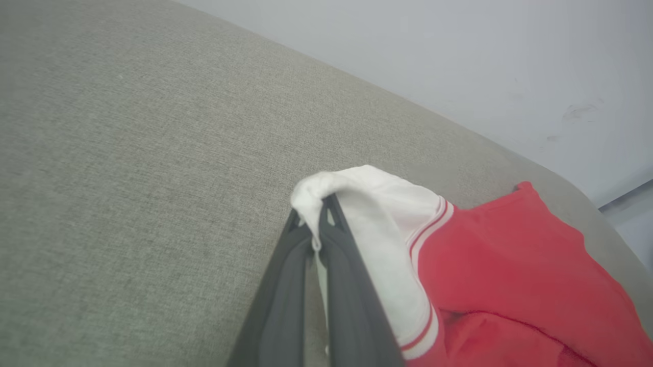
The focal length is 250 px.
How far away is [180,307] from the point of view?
0.435 ft

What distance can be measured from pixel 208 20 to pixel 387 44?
385 millimetres

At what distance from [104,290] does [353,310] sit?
0.141m

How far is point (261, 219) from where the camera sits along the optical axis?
0.581 ft

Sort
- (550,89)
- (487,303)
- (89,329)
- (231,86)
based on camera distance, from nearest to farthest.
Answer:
(89,329)
(487,303)
(231,86)
(550,89)

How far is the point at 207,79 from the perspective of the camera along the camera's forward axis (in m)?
0.250

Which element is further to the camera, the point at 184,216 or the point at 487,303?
the point at 487,303

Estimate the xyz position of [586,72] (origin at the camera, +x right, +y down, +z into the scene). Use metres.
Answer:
(0.652, -0.258, 0.588)

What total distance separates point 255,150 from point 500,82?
2.242 ft

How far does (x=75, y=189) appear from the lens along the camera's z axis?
0.142m

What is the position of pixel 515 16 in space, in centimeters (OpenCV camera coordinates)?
(41.1, -34.8, 52.0)

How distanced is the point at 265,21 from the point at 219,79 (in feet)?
1.239

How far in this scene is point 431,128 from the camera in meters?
0.384

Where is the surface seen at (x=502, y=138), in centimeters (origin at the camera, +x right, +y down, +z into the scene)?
(52.4, -11.0, 73.0)

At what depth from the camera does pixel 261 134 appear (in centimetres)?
22.8

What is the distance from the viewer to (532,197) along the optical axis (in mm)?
344

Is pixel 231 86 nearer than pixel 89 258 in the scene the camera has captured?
No

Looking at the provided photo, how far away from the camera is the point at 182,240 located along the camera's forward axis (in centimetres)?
15.0

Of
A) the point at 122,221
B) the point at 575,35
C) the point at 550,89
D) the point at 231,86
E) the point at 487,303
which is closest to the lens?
the point at 122,221

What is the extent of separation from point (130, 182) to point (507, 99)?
31.90 inches

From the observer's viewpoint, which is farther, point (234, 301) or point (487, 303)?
point (487, 303)

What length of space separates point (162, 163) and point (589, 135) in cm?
105.7

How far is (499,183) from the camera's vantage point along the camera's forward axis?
352mm
